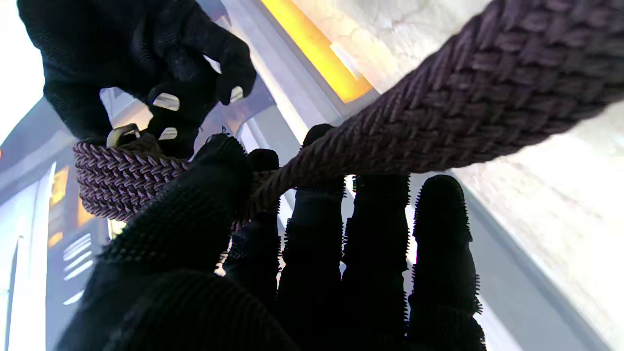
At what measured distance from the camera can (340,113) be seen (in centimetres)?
53.0

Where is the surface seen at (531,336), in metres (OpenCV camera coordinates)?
(0.285, 0.190, 0.330)

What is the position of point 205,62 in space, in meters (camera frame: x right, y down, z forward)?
(-0.068, -0.083, 0.182)

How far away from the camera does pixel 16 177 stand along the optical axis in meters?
0.815

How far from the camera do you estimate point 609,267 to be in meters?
0.221

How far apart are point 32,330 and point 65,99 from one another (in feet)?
2.210

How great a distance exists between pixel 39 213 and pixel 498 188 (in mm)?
1015

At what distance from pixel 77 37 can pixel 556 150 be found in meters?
0.331

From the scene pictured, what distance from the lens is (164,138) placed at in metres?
0.164

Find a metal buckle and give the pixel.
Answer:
[120,133]

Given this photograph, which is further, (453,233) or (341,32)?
(341,32)

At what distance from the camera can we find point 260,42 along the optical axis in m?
0.664

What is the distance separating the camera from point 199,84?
6.86 inches

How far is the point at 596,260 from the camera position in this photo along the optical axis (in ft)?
0.754

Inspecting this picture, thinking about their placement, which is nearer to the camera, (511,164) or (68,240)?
(511,164)

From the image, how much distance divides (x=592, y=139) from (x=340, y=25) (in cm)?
41.2

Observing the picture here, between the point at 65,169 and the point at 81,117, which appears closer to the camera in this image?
the point at 81,117

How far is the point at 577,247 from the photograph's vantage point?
246mm
